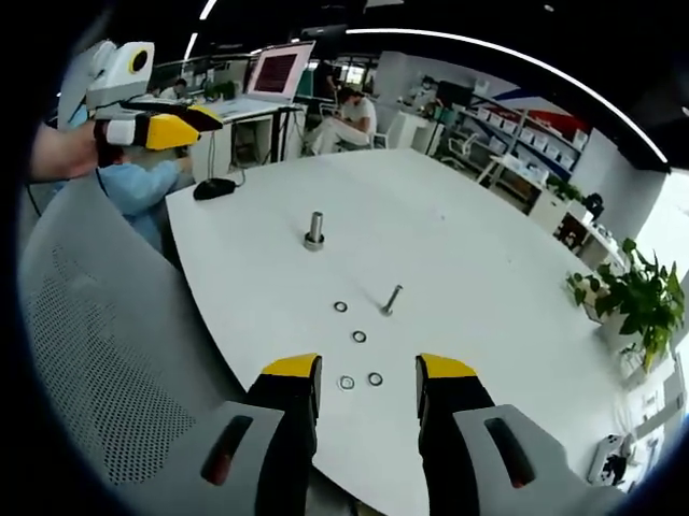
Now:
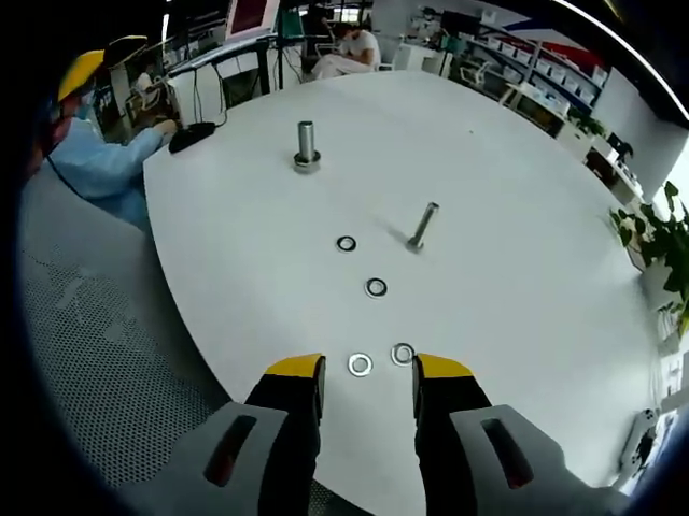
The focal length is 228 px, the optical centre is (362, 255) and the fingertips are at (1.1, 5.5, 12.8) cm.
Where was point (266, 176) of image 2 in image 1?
[281, 246]
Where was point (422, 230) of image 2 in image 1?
[391, 302]
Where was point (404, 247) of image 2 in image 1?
[379, 312]
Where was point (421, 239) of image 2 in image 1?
[391, 307]
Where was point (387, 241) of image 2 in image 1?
[368, 307]
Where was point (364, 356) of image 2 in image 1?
[348, 378]
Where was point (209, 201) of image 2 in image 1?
[234, 257]
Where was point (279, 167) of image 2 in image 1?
[291, 240]
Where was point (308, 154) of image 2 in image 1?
[316, 236]
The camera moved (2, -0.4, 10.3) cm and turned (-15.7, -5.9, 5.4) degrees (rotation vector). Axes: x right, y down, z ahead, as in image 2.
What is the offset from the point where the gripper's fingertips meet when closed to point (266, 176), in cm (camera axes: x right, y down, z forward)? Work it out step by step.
In image 1: (281, 246)
Lens distortion: too large to triangulate
Depth by eye ≈ 26.6 cm
Right of the camera ≈ -12.5 cm
Down from the camera ≈ -10.3 cm
Offset = (right, down, depth) − fingertips = (-12.5, -10.3, 26.6) − (1.1, 5.5, 12.8) = (-13.6, -15.8, 13.8) cm
If I closed now, would that point be between the fingertips? no
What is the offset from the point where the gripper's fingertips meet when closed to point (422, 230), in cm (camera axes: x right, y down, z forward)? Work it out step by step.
In image 1: (391, 302)
Lens distortion: small
Without the rotation = (391, 302) rotated by (15.7, 5.9, -5.4) degrees = (416, 235)
Parallax in x = 416 − 422 = -6 px, too small to triangulate
Depth by eye ≈ 20.2 cm
Right of the camera ≈ 5.5 cm
Down from the camera ≈ -2.3 cm
Offset = (right, down, depth) − fingertips = (5.5, -2.3, 20.2) − (1.1, 5.5, 12.8) = (4.4, -7.8, 7.4) cm
If I closed now, would that point be between the fingertips? no
